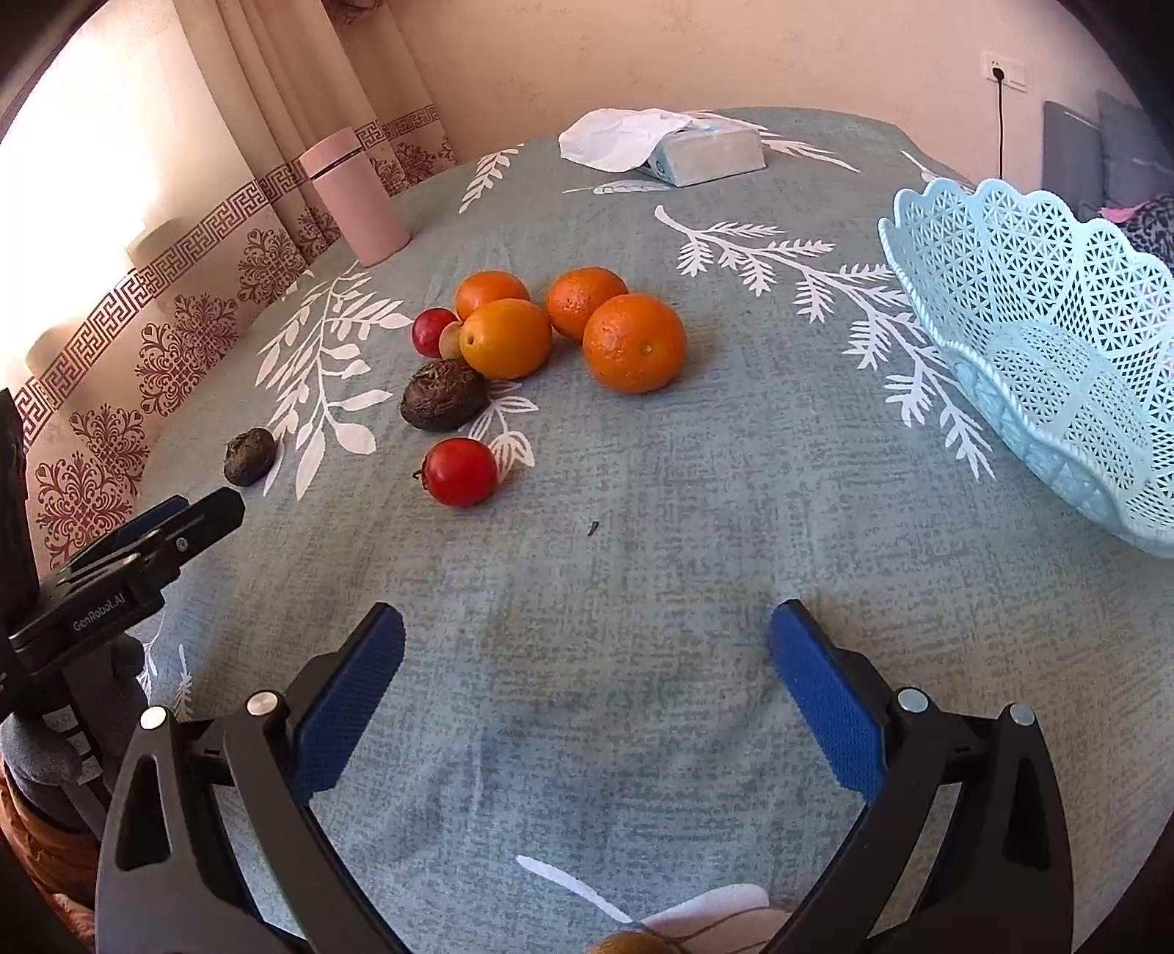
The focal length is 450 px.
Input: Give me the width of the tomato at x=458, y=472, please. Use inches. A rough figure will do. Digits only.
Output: 1
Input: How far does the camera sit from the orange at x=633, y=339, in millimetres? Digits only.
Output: 157
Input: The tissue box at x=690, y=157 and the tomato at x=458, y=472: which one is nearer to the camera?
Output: tomato
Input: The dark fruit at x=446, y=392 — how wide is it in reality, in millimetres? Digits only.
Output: 37
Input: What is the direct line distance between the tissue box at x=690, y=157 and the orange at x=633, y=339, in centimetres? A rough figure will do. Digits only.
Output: 25
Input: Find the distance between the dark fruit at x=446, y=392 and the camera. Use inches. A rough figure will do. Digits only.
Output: 7
